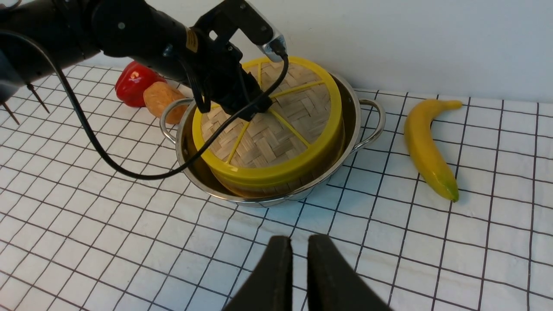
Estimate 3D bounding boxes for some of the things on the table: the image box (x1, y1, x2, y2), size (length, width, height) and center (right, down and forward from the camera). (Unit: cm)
yellow banana: [404, 99, 462, 202]; [17.3, 7.6, 3.2]; [22.4, -1.5, 56.7] cm

